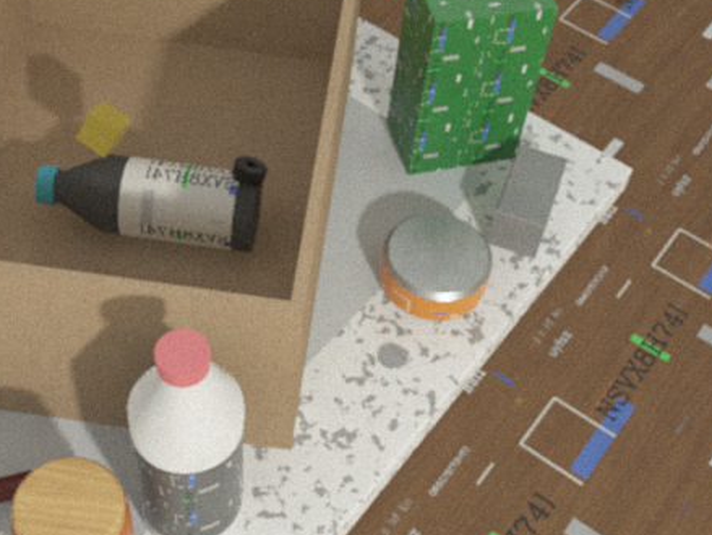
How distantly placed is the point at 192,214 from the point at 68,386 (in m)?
0.17

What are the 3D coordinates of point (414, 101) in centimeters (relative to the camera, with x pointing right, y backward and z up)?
(4.7, -92.4, 13.3)

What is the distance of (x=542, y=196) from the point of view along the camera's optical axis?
919 mm

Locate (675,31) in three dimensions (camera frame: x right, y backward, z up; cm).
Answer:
(58.3, -212.1, 43.1)

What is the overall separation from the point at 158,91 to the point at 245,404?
14.02 inches

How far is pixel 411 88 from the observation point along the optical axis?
36.47 inches

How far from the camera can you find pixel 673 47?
2093mm

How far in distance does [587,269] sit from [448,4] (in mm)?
978

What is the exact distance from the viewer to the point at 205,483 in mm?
685

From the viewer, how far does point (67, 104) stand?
98.9cm

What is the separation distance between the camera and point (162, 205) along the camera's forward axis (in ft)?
2.84

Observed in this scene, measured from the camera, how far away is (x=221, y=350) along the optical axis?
718 mm

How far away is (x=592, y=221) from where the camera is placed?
97.8 cm

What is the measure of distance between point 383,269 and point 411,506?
69.6 centimetres
